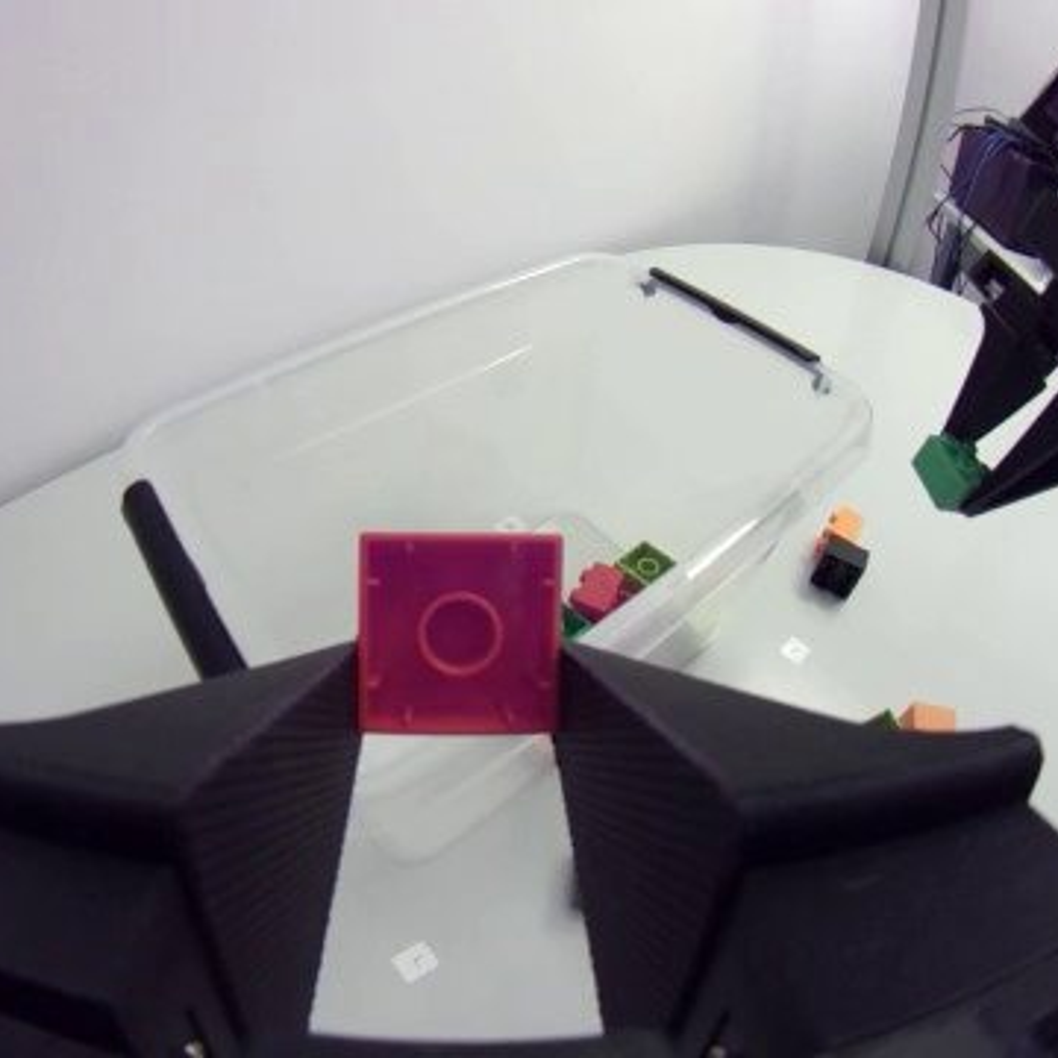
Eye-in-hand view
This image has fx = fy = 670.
So how far away from us is the red brick in this picture?
Around 4.1 in.
will need to grip the red brick, how wide is it
It measures about 1.3 in.
